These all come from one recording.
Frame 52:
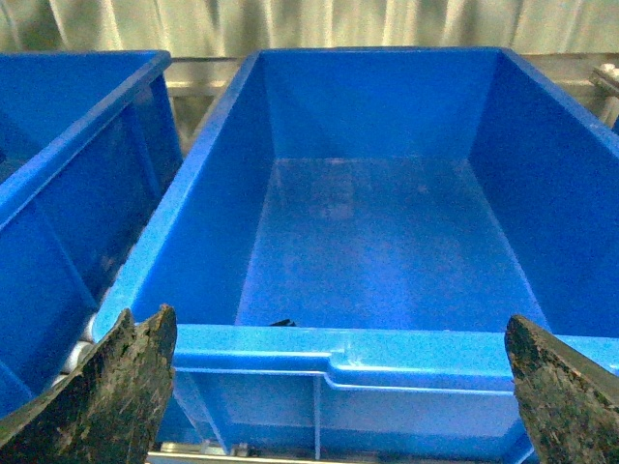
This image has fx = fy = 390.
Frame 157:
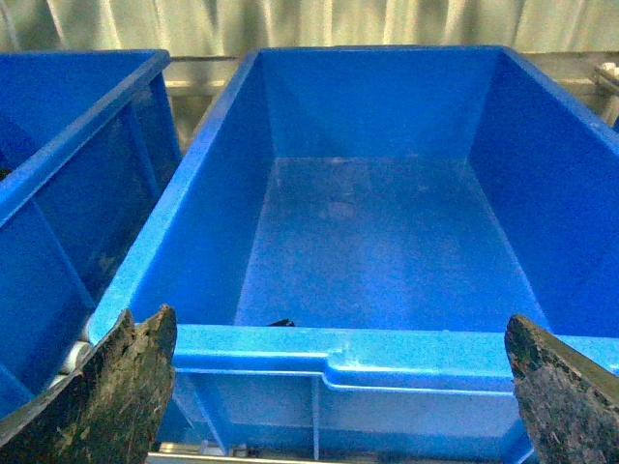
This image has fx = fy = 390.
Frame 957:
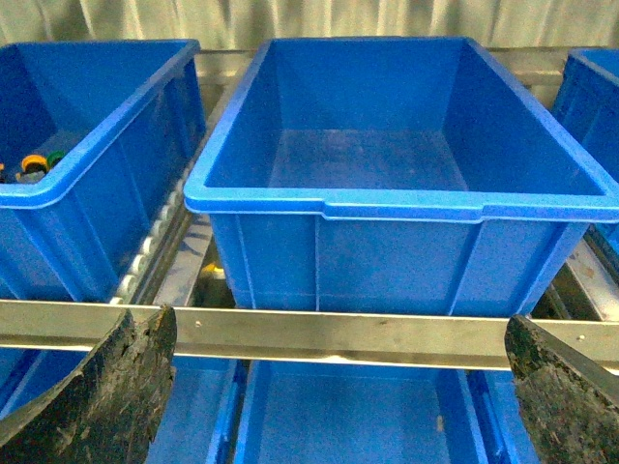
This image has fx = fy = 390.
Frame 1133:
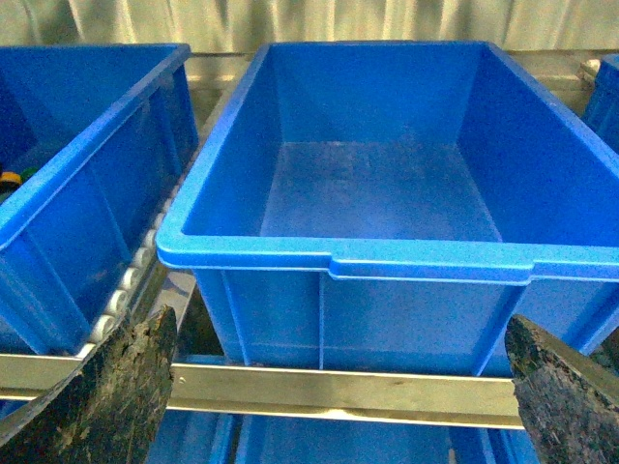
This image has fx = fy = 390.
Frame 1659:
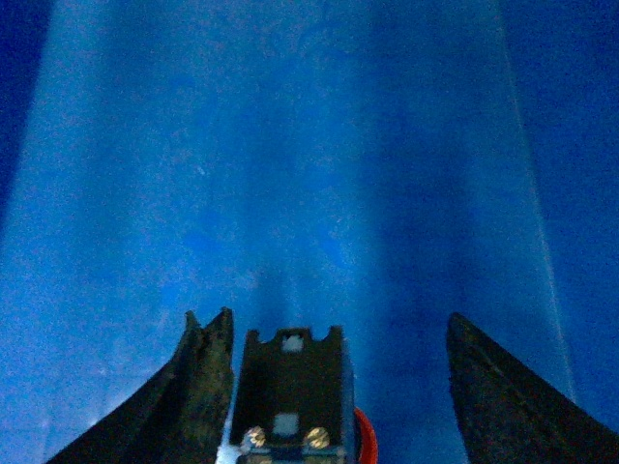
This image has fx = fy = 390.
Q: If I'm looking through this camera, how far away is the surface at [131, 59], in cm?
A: 27.0
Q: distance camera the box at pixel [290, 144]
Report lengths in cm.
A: 25.0
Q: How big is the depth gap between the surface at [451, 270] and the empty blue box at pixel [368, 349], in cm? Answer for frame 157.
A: 28.0
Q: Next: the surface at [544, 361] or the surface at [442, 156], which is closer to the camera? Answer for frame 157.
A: surface at [544, 361]
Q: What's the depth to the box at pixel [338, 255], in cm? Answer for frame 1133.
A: 22.3
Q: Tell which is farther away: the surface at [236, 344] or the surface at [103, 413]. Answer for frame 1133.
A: surface at [236, 344]
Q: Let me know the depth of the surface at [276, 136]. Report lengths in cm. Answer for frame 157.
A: 62.0
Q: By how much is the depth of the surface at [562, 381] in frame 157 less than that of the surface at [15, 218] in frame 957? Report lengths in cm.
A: 26.1
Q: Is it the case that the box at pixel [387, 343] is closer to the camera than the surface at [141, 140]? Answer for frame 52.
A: yes
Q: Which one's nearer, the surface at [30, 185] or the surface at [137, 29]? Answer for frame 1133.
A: surface at [30, 185]
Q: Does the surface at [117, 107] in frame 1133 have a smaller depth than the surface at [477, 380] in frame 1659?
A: no
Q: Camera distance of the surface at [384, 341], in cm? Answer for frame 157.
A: 16.5
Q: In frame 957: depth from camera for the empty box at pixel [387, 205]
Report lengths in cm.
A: 29.3
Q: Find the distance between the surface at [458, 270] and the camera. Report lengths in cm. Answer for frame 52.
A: 44.3
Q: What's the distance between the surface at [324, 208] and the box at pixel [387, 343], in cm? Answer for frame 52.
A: 38.6
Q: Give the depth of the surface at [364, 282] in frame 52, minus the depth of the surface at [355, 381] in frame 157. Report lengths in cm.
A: 27.6
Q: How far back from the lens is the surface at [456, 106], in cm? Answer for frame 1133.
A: 64.2
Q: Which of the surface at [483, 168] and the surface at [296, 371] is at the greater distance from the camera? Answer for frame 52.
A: surface at [483, 168]
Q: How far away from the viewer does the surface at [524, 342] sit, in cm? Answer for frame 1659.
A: 20.9
